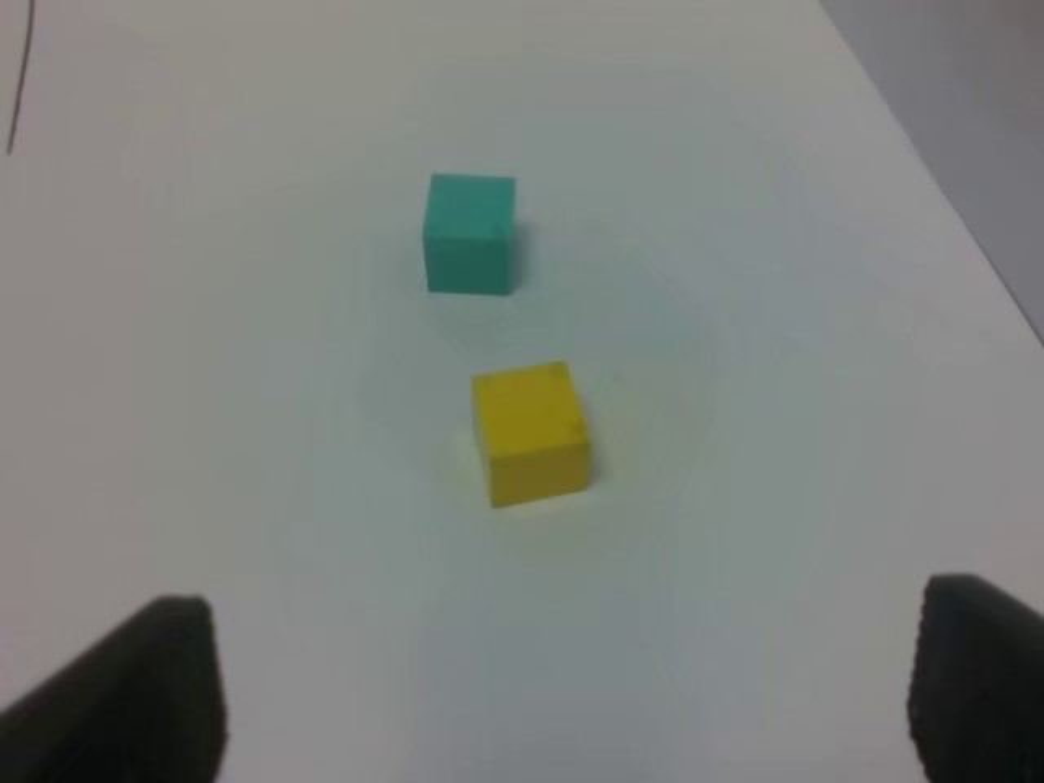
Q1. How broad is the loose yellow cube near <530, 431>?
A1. Just about 4.3 cm.

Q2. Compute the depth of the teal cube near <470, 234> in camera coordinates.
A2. Looks like 47.0 cm.

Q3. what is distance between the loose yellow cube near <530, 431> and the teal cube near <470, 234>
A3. Roughly 12.0 cm.

